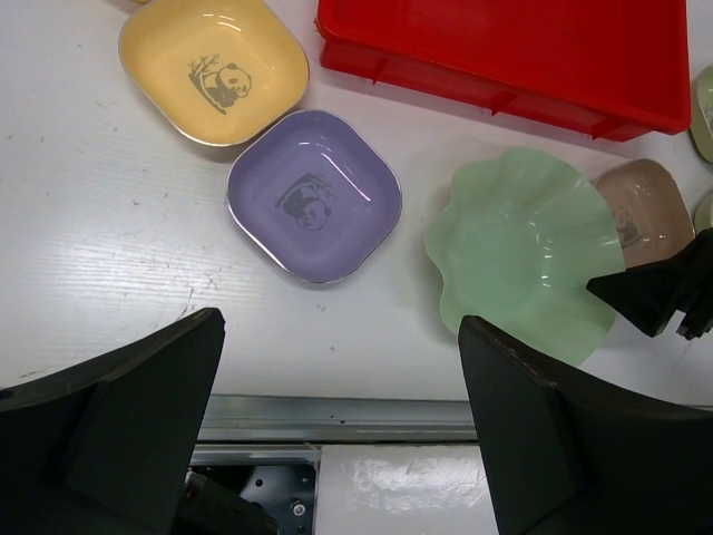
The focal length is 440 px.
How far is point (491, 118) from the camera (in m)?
0.503
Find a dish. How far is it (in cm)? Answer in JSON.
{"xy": [518, 242], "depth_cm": 49.2}
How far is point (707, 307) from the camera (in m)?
0.362
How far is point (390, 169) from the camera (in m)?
0.420
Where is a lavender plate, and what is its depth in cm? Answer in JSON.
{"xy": [315, 197], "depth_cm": 42.8}
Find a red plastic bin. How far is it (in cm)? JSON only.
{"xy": [595, 67], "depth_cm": 55.5}
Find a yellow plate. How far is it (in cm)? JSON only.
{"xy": [218, 64], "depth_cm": 41.6}
